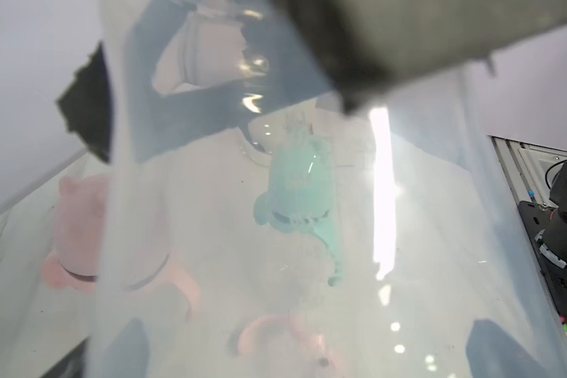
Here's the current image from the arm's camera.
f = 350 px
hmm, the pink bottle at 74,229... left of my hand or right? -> left
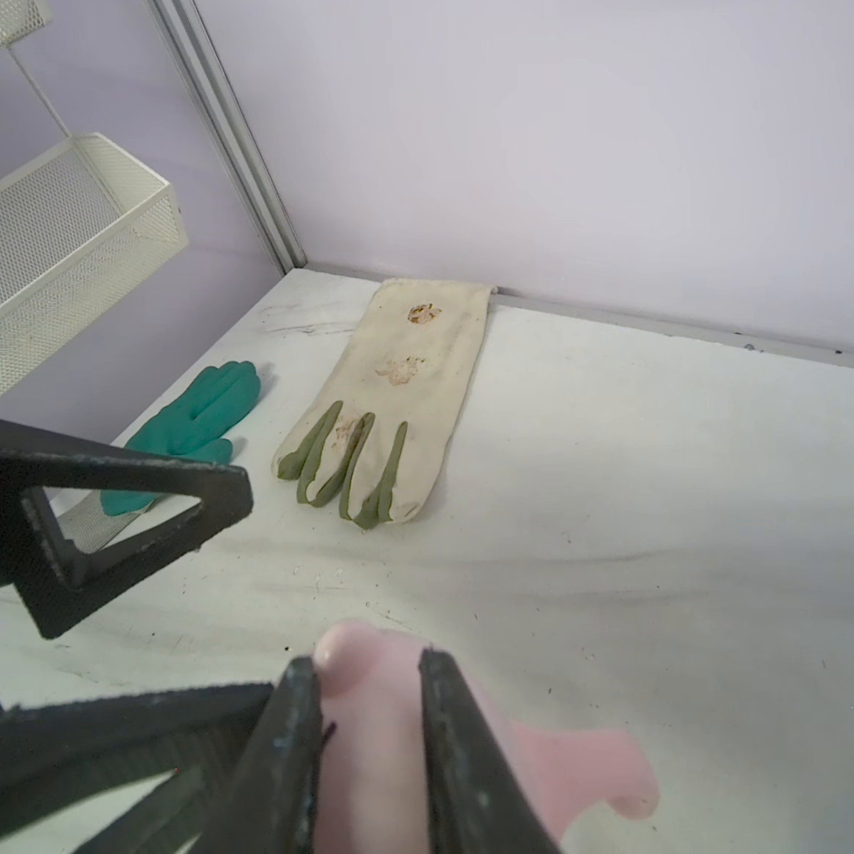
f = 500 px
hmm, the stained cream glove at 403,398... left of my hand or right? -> right
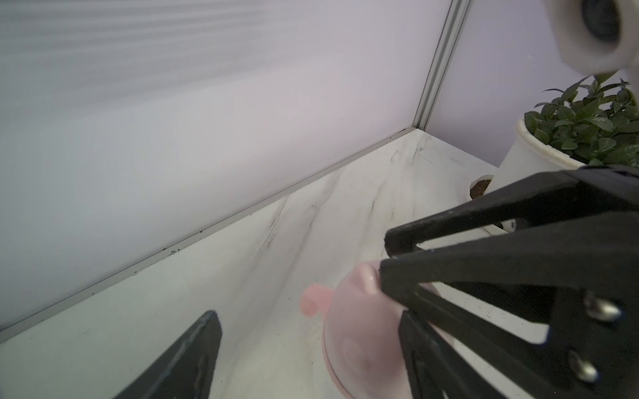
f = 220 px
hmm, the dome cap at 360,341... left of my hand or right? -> right
